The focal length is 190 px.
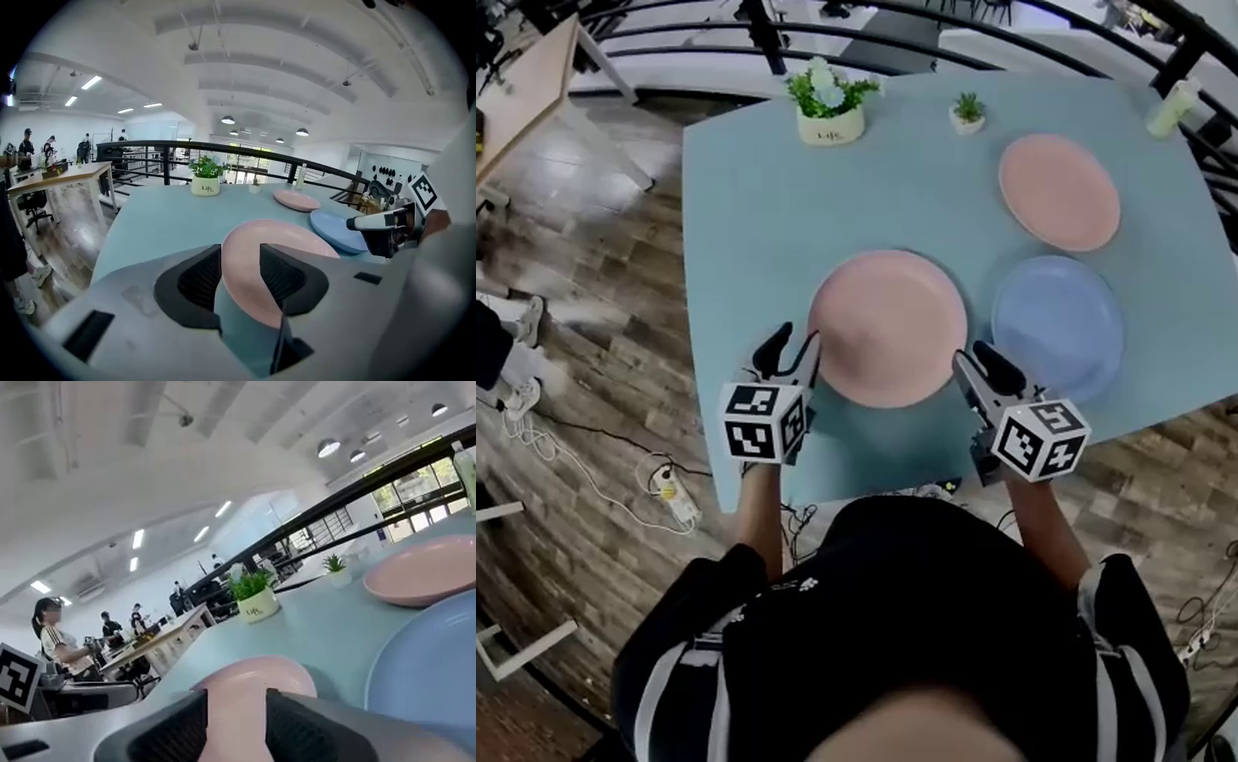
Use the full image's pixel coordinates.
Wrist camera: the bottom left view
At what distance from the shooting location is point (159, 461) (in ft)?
9.558

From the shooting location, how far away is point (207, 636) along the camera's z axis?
702 millimetres

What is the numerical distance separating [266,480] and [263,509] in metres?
1.725

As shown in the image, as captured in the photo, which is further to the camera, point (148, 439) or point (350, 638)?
point (148, 439)

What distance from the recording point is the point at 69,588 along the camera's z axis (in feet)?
15.202

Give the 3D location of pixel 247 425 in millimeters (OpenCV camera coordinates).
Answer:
(204, -3295, 3818)

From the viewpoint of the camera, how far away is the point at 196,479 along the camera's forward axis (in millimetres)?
3222

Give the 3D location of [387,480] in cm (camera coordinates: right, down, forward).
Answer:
(63.7, -41.2, 67.0)

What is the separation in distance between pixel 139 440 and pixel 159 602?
4.529 m

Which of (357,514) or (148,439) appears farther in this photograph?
(357,514)

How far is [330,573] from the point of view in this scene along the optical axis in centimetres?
46.7

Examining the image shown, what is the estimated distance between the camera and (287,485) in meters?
4.768

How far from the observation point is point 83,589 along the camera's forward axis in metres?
4.892

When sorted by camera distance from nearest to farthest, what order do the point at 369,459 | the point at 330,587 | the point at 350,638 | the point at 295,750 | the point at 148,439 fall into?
1. the point at 295,750
2. the point at 350,638
3. the point at 330,587
4. the point at 148,439
5. the point at 369,459

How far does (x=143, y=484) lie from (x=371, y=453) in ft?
20.609

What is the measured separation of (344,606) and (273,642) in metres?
0.168

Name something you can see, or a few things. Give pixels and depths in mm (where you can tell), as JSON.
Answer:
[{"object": "salmon plate", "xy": [430, 571]}, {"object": "large pink plate", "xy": [252, 693], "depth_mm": 237}]

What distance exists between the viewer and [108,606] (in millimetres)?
5170
